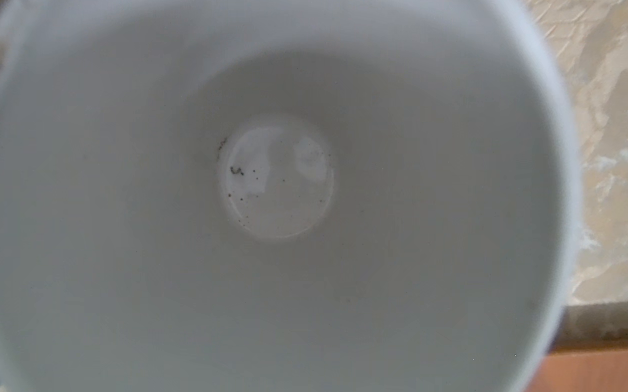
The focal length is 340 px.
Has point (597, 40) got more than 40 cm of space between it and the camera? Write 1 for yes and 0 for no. 0
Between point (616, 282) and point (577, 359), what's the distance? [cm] 3.9 cm.
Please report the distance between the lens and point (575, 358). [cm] 17.1 cm.
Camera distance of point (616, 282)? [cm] 16.9 cm.
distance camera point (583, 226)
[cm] 16.3 cm.
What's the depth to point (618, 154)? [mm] 158 mm.
